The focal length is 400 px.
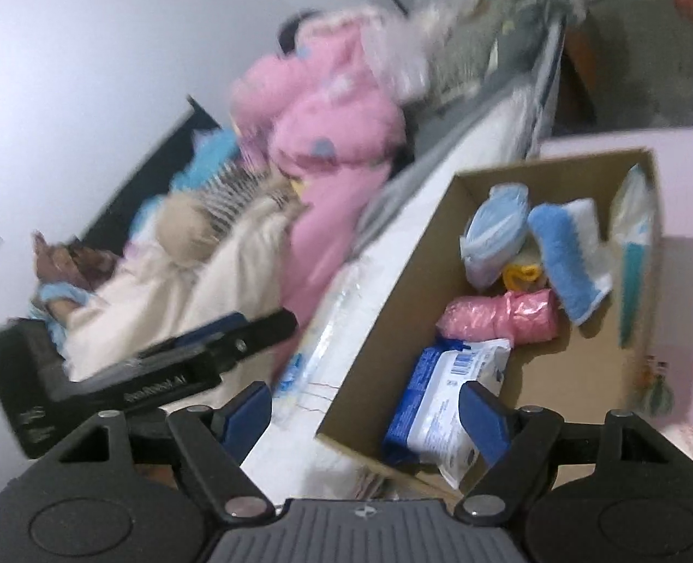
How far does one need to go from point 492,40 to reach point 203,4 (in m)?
2.403

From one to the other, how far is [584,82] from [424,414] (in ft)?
4.442

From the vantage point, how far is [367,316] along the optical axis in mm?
447

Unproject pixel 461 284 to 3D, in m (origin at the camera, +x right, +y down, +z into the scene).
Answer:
(0.122, 0.003, 0.423)

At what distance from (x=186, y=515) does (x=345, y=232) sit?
0.534 meters

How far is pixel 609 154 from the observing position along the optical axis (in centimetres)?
28.7

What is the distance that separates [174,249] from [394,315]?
364 millimetres

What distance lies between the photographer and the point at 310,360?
1.515 feet

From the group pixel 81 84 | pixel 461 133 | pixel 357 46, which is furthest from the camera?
pixel 81 84

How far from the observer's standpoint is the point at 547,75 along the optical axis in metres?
0.659

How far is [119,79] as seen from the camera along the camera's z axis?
1.920 m

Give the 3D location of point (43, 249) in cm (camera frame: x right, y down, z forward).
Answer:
(-115.2, -12.8, 123.2)

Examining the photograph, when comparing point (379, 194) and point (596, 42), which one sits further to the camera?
point (596, 42)

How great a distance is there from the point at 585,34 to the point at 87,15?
2.684m

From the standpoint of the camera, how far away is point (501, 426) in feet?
0.292

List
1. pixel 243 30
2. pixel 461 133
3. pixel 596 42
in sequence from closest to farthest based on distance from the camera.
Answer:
1. pixel 461 133
2. pixel 596 42
3. pixel 243 30

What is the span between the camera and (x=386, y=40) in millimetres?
713

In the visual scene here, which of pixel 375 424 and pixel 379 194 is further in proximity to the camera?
pixel 379 194

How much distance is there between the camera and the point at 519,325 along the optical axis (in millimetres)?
343

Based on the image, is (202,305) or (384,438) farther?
(202,305)

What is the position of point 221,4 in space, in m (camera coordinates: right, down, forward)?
(-0.888, -1.928, 2.258)

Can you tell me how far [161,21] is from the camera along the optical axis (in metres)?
2.018

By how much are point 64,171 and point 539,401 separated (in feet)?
7.798
